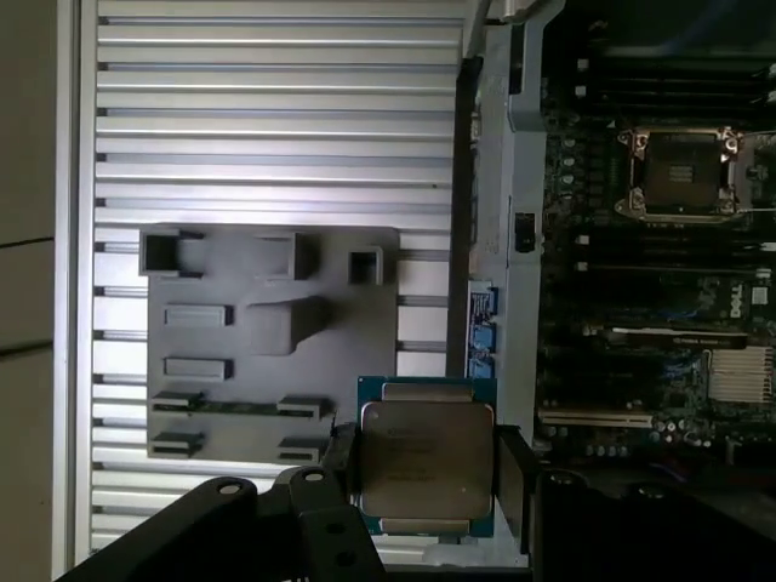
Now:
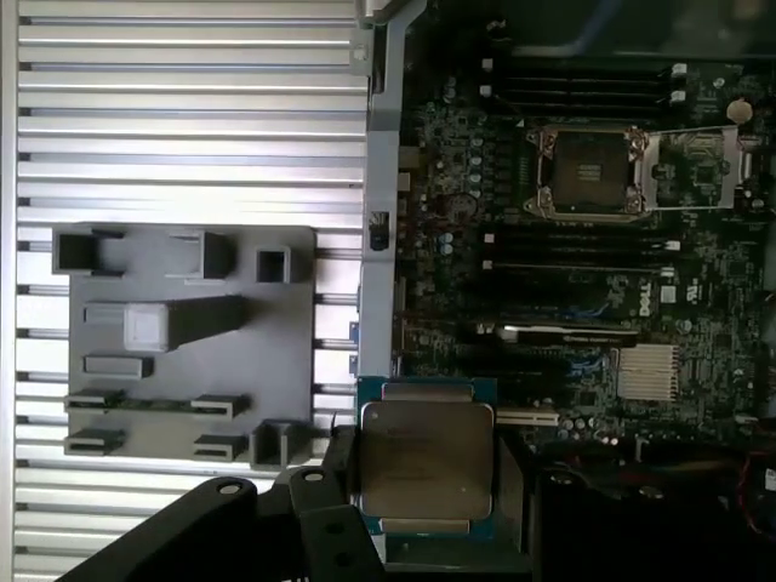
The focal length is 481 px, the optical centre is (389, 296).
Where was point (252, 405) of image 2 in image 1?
[335, 408]
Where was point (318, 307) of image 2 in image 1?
[400, 309]
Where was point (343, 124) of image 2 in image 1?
[428, 124]
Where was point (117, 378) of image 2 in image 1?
[198, 381]
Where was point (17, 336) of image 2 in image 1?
[94, 338]
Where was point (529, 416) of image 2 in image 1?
[622, 418]
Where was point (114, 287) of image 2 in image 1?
[193, 289]
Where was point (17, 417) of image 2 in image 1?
[93, 420]
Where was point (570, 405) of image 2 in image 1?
[659, 407]
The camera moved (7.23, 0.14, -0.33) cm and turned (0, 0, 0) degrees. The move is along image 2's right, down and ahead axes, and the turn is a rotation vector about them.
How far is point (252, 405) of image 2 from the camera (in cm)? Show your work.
In image 1: (335, 408)
Lens distortion: small
Without the rotation = (335, 408) rotated by (0, 0, 0) degrees = (335, 408)
Shift in x = 335 − 252 = 83 px
Pixels from centre = 335 − 389 = -54 px
Depth = (focal length × move right − pixels from centre × move ahead) ÷ shift = (481 × 7.23 − (-54) × (-0.33)) ÷ 83 = (3477.63 − 17.82) ÷ 83 = 3459.81 ÷ 83 = 41.7 cm
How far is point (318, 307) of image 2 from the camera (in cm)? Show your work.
In image 1: (400, 309)
Lens distortion: small
Without the rotation = (400, 309) rotated by (0, 0, 0) degrees = (400, 309)
Shift in x = 400 − 318 = 82 px
Pixels from centre = 400 − 389 = 11 px
Depth = (focal length × move right − pixels from centre × move ahead) ÷ shift = (481 × 7.23 − 11 × (-0.33)) ÷ 82 = (3477.63 − (-3.63)) ÷ 82 = 3481.26 ÷ 82 = 42.5 cm
